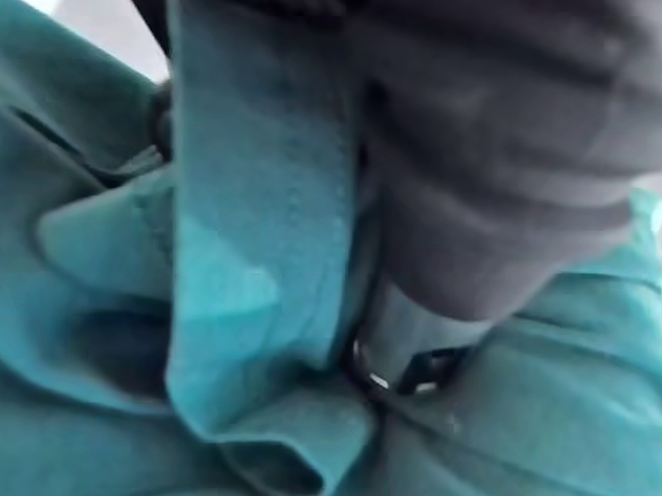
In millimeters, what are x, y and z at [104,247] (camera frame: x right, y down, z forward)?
(-43, 0, 81)

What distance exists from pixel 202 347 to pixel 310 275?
0.072 ft

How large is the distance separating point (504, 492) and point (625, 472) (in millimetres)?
22

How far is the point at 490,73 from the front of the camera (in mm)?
47

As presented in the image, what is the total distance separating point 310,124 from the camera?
65mm

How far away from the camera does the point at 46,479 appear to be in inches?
2.92

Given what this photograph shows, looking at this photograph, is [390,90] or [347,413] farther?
[347,413]

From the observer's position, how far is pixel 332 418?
0.253 feet

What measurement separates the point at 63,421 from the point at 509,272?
86 mm

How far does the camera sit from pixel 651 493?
68 millimetres

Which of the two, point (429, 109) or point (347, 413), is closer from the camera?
point (429, 109)

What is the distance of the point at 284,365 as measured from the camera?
77 mm

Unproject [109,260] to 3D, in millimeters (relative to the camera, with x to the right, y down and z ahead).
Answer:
(-43, 3, 81)

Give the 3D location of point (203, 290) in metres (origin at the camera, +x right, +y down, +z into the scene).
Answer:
(-0.021, 0.007, 0.067)

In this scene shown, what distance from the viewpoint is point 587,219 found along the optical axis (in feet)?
0.190

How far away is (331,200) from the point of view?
0.224ft

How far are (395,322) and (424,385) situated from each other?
0.019m

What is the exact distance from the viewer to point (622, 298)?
0.078 metres

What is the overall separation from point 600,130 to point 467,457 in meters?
0.061

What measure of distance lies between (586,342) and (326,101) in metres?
0.067
